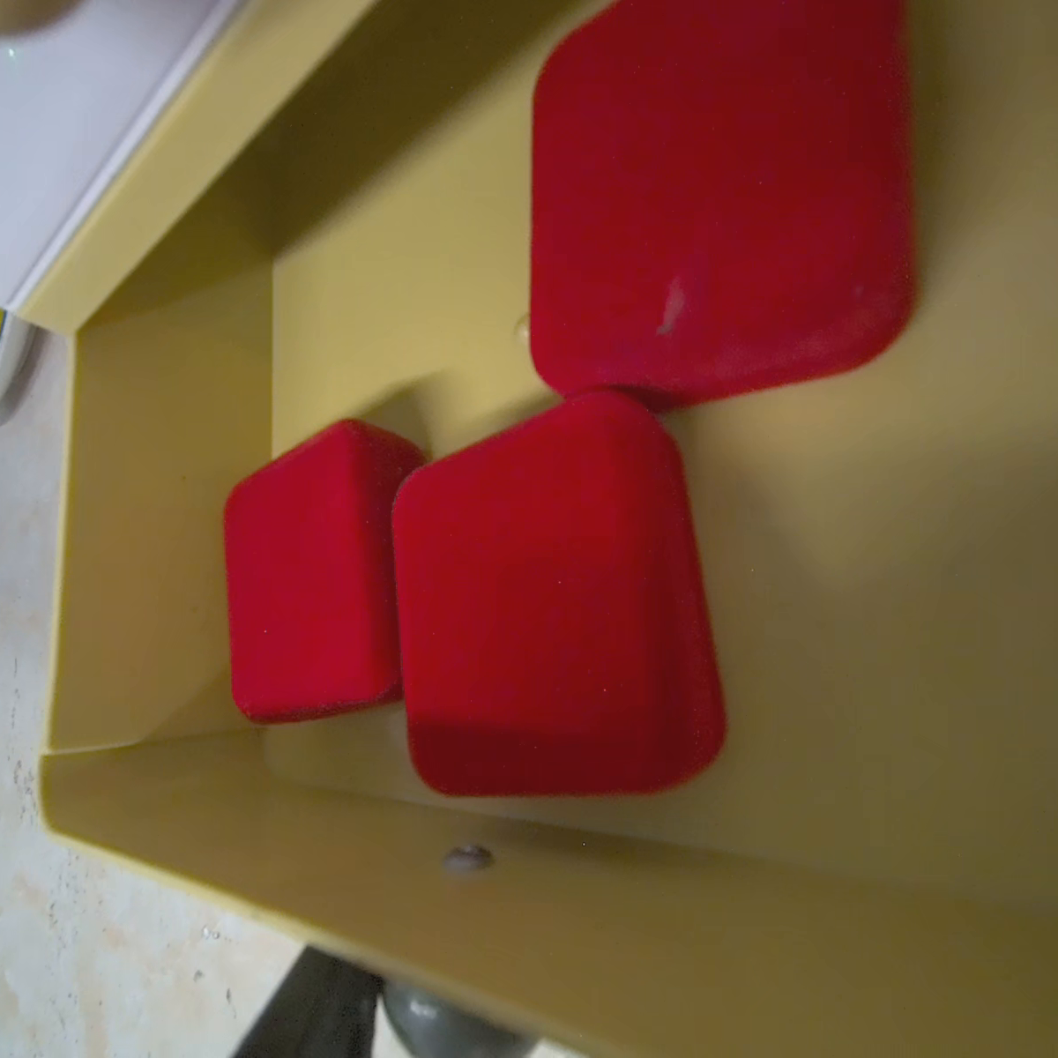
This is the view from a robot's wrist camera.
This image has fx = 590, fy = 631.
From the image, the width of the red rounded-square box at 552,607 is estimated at 0.052 metres.
